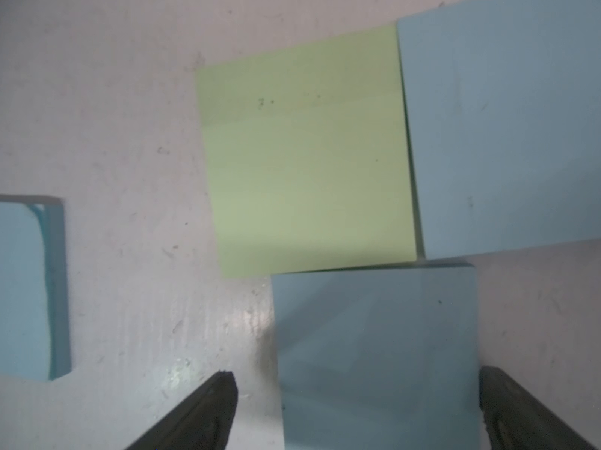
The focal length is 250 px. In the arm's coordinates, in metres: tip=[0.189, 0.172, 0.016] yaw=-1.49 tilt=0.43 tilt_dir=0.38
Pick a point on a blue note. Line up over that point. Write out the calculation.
Blue note: pixel (378, 331)
Spot straight below the gripper: (346, 377)
Gap right in the image ≈ 0.011 m
Gap up in the image ≈ 0.018 m
Image right, in the arm's axes = (cos(yaw), sin(yaw)) = (cos(-1.49), sin(-1.49)) = (0.081, -0.997)
Image up, in the arm's axes = (-sin(yaw), cos(yaw)) = (0.997, 0.081)
Move = gap right · image right + gap up · image up = 0.011 · (0.081, -0.997) + 0.018 · (0.997, 0.081) = (0.019, -0.010) m
Target = tip + move = (0.189, 0.172) + (0.019, -0.010) = (0.208, 0.162) m
Distance to move = √(0.019² + (-0.010)²) = 0.021 m
Lined up before the move (within 0.02 m)? 0.021 ≥ 0.02, so no
